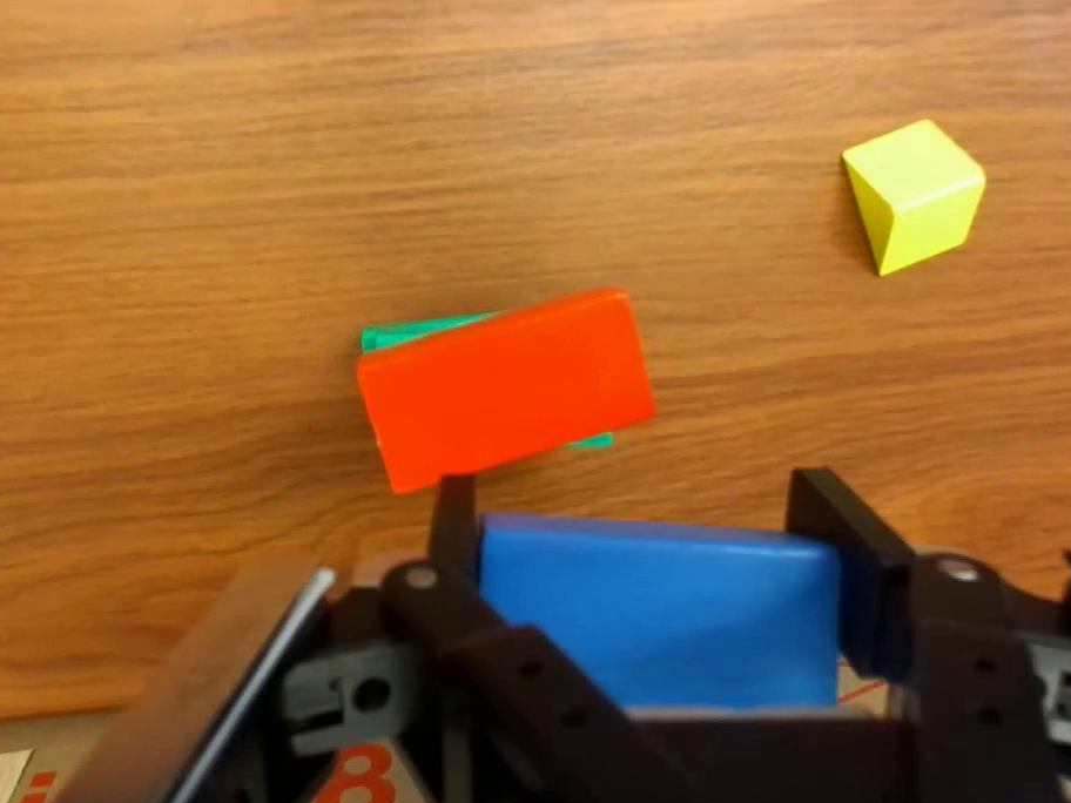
Width across the orange building block seen at x=509, y=389, please.
(A) 4.9 centimeters (B) 7.8 centimeters (C) 3.1 centimeters (D) 2.0 centimeters
Answer:
C
What's the biggest dimension of the orange building block seen at x=509, y=389?
(A) 6.0 centimeters (B) 2.8 centimeters (C) 13.0 centimeters (D) 1.3 centimeters
Answer:
A
Which is the more distant of the blue building block seen at x=668, y=616 and the orange building block seen at x=509, y=389?
(A) the orange building block (B) the blue building block
Answer:
A
